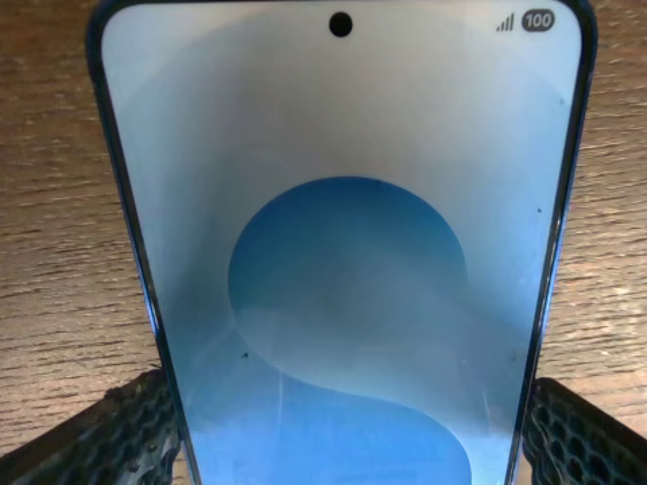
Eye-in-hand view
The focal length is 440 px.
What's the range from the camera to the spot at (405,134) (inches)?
2.8 inches
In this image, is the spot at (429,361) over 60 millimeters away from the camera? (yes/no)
Yes
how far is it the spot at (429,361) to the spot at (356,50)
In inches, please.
2.3 inches
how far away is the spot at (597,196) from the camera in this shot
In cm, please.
8.2 centimeters
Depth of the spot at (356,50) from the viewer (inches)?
2.6 inches
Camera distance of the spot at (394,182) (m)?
0.073 meters
